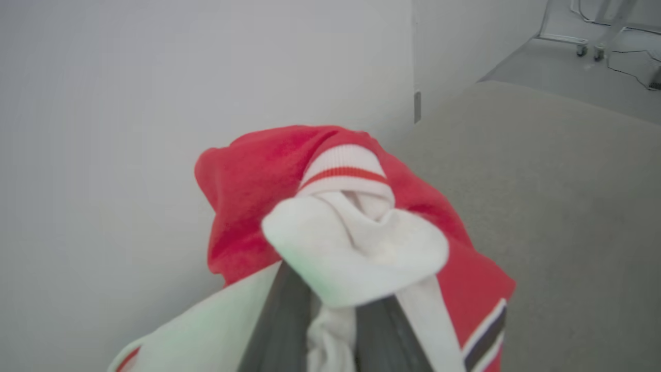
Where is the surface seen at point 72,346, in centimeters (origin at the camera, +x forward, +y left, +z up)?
(41.8, 46.0, -30.2)

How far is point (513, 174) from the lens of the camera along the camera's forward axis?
0.408 metres

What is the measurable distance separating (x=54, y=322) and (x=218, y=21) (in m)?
0.546

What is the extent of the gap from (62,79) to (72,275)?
0.977 ft

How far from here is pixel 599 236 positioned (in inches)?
12.70

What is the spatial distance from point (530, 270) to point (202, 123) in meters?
0.513

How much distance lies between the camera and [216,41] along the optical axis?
0.365 meters

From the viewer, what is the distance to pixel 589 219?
1.112ft

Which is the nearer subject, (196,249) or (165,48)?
(165,48)

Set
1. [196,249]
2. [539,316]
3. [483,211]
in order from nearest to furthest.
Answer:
[539,316], [483,211], [196,249]

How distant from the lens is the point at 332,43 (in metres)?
0.493

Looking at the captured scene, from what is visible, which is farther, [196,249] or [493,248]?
[196,249]

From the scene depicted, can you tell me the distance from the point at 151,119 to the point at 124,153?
6.2 cm

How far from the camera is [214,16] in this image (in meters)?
0.349

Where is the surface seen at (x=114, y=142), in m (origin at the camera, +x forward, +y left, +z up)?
(0.338, 0.294, 0.048)

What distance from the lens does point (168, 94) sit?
0.355 m

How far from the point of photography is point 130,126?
0.342m

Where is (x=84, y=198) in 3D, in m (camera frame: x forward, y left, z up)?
(0.342, 0.344, -0.028)

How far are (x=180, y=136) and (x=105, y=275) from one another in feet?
0.885

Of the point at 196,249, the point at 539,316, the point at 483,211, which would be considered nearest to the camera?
the point at 539,316

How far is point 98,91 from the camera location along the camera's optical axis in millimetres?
304

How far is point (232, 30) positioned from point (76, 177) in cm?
29.7

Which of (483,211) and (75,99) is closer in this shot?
(75,99)
